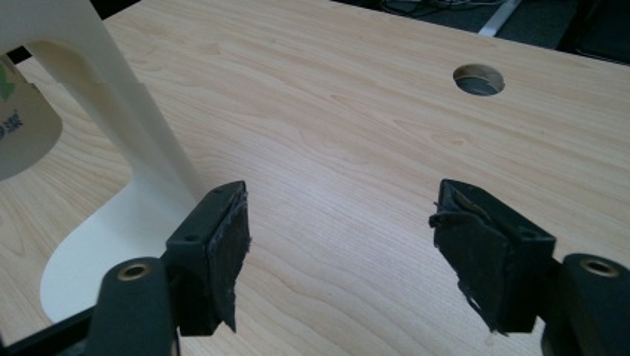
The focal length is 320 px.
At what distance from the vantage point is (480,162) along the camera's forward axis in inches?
10.85

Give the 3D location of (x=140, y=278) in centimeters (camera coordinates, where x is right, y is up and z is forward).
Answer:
(-3.4, -1.9, 6.2)

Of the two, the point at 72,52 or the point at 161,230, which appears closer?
the point at 72,52

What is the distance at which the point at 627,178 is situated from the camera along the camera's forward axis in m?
0.253

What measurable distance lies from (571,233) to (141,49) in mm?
524

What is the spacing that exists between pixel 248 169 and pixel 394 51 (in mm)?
232

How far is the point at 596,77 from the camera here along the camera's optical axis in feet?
1.074

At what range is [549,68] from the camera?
342 mm

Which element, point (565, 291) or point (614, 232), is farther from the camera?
point (614, 232)

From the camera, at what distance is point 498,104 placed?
0.317 meters

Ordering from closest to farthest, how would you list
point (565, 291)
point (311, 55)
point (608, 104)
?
point (565, 291) < point (608, 104) < point (311, 55)

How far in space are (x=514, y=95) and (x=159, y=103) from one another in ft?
1.251

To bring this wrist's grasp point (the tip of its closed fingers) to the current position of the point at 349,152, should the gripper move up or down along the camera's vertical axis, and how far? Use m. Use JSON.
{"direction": "up", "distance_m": 0.030}

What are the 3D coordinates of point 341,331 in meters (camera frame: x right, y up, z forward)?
(0.017, -0.098, 0.205)

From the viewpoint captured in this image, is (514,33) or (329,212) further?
(514,33)

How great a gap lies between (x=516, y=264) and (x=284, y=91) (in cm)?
32.3

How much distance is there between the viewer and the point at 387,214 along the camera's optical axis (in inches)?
9.97

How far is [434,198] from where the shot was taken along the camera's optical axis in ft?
0.847

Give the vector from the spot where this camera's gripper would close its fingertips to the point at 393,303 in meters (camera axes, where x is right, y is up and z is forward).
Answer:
(0.043, -0.076, 0.099)

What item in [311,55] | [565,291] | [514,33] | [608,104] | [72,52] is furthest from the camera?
[514,33]

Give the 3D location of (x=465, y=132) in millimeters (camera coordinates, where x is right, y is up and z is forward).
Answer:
(140, 42, 297)

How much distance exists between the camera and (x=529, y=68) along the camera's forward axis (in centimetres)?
34.5

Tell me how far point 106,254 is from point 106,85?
15.7 centimetres

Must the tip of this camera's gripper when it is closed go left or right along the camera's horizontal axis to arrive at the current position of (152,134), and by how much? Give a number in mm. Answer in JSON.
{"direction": "left", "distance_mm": 94}

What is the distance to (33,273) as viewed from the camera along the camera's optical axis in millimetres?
251

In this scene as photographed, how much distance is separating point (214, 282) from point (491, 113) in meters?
0.318

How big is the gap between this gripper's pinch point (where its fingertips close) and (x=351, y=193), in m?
0.157
